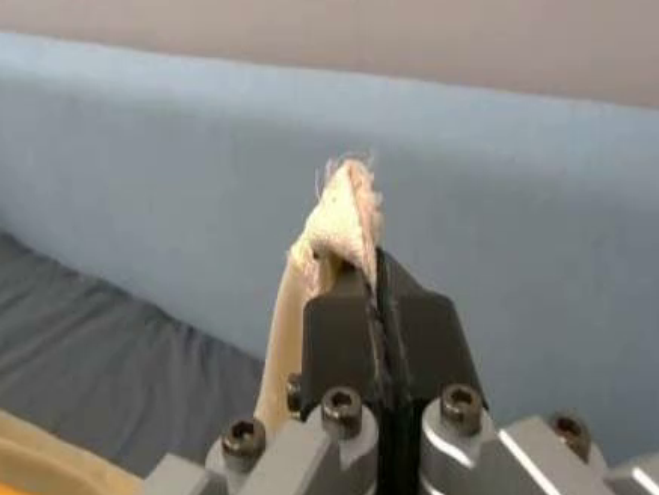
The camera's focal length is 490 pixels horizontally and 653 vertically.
Query: depth from camera for pixel (145, 355)
Use a full sentence.
Result: By my estimate, pixel (145, 355) is 850 millimetres from the camera.
Query: How much distance lies between pixel (249, 368) and pixel (275, 180), point to point? Use a full sentence.
Result: The estimated distance from pixel (275, 180) to pixel (249, 368) is 256 millimetres.
Query: What's the distance to pixel (579, 332) from the camera position? Use a full sentence.
Result: Looking through the camera, pixel (579, 332) is about 586 millimetres away.
Query: Depth reading at pixel (650, 98)? Use a full sentence.
Result: The depth of pixel (650, 98) is 570 millimetres.
